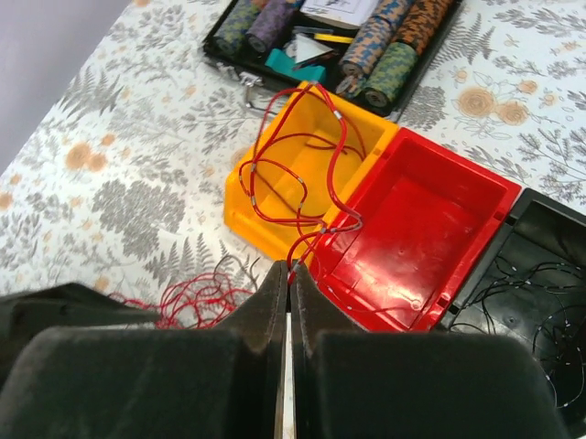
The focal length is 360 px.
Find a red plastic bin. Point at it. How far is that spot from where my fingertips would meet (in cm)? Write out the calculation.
Where the fingertips would meet: pixel (289, 269), depth ≈ 14.9 cm
Red plastic bin: pixel (432, 206), depth ≈ 39.5 cm
Ahead = object depth − fingertip depth = 39.5 − 14.9 = 24.6 cm
Right of the fingertips ≈ 15.5 cm
Down from the fingertips ≈ -3.8 cm
Straight-line distance = √(ahead² + right² + down²) = √(24.6² + 15.5² + (-3.8)²) = 29.3 cm
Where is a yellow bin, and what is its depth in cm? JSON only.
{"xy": [309, 116], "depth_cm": 42.2}
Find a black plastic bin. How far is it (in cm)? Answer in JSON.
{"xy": [542, 232], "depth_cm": 33.0}
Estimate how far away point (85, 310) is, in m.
0.260
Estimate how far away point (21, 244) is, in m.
0.525
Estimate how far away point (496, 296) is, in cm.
35.2
